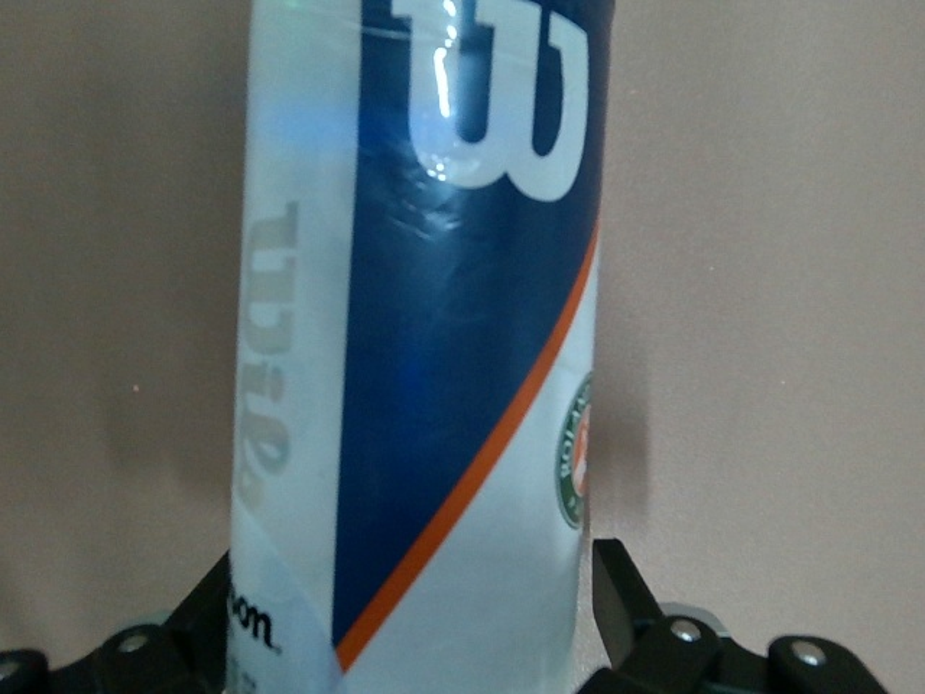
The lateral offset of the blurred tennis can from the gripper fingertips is 0.5 cm to the right.
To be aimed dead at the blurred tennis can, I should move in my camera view up.
